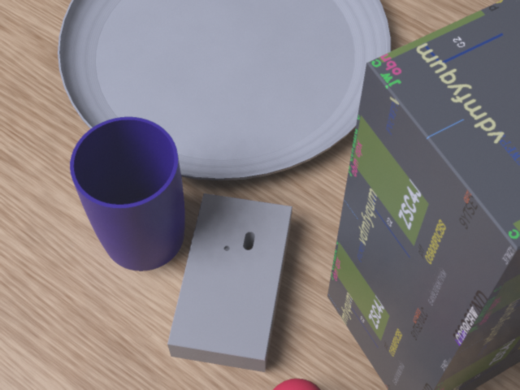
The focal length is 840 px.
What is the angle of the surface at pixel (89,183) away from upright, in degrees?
1°

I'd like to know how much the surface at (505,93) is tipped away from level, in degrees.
0°

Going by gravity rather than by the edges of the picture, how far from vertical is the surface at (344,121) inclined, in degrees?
65°

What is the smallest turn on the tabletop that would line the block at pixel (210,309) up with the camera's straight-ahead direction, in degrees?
10°

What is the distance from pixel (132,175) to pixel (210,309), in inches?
4 in

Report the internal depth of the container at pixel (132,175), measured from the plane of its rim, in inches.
4 in

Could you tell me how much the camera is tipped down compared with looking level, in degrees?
60°

